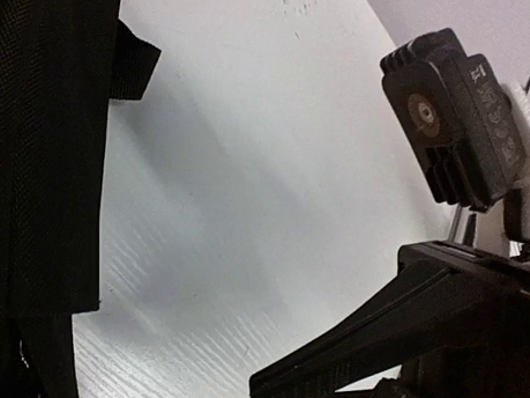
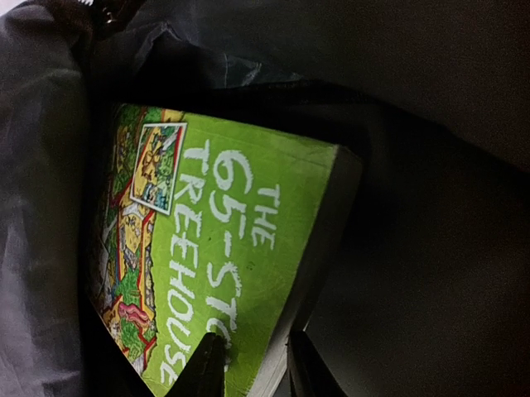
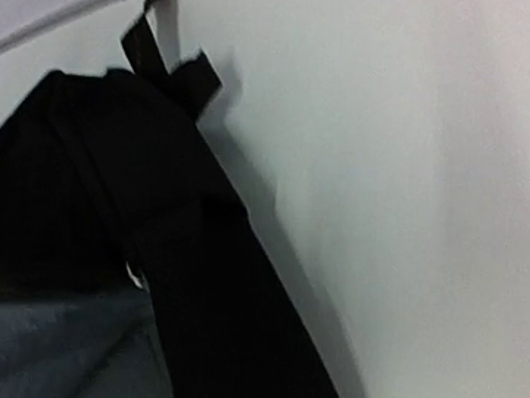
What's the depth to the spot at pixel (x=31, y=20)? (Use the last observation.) Around 21.8 inches.
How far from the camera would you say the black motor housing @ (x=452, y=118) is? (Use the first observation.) Around 4.0 inches.
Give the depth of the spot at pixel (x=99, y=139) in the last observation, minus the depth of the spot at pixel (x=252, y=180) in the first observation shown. 3.2 inches.
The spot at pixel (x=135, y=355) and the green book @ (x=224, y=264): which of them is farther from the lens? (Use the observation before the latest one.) The spot at pixel (x=135, y=355).
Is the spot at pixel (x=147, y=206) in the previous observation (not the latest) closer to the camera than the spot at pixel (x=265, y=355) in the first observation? Yes.
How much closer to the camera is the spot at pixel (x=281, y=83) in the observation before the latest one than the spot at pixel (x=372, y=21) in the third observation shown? 8.5 inches.
